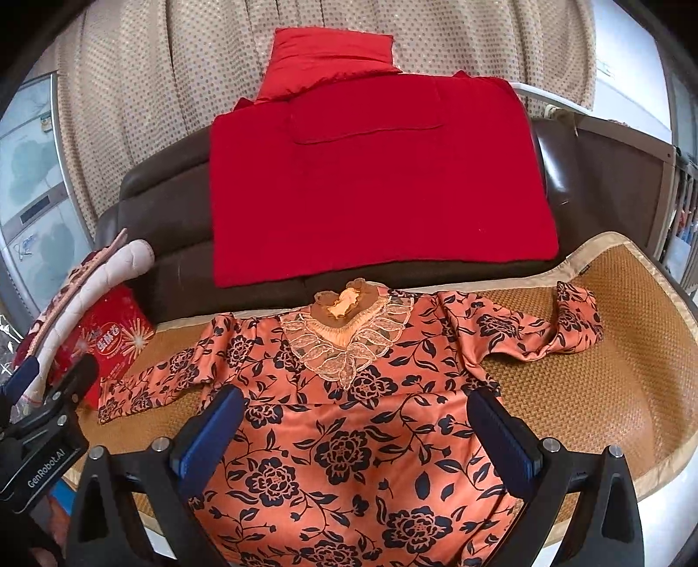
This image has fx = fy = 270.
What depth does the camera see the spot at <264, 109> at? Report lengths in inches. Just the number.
22.4
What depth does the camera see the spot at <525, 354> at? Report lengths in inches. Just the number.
13.4
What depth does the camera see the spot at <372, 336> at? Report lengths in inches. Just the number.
17.8
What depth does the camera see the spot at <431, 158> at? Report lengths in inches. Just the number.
21.6
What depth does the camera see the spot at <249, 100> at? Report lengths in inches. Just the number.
25.5
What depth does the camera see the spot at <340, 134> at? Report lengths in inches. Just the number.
21.9
